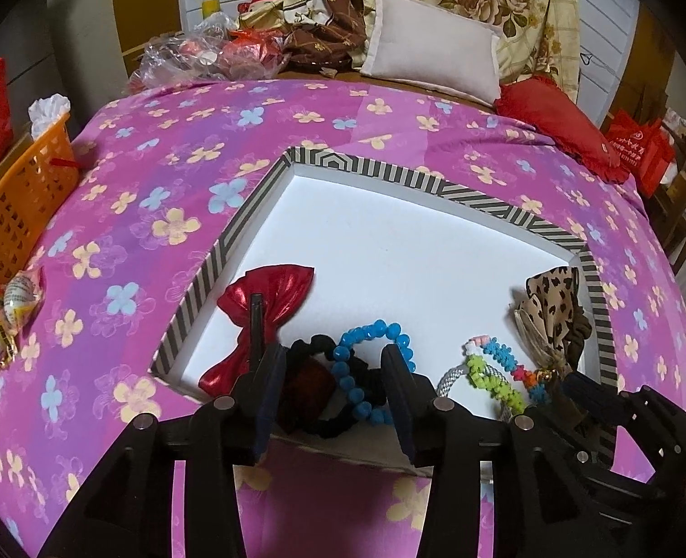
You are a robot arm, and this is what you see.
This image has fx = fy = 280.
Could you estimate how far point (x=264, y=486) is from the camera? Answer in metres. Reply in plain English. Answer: From where the picture was taken, point (x=264, y=486) is about 0.126 m away.
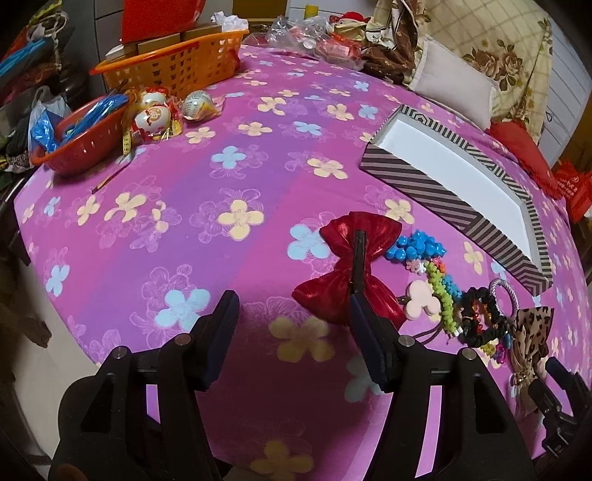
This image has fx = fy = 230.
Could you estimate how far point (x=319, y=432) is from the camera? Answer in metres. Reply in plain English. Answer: From where the picture was taken, point (x=319, y=432) is about 0.106 m away.
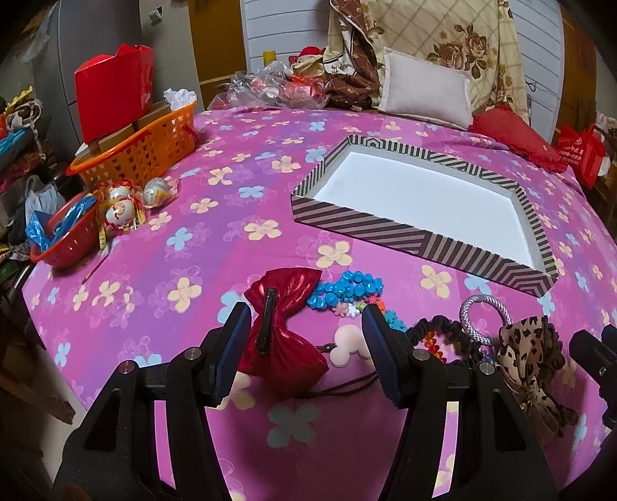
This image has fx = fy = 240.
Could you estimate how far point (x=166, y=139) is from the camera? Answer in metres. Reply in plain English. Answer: From where the picture was taken, point (x=166, y=139) is about 0.396 m away.
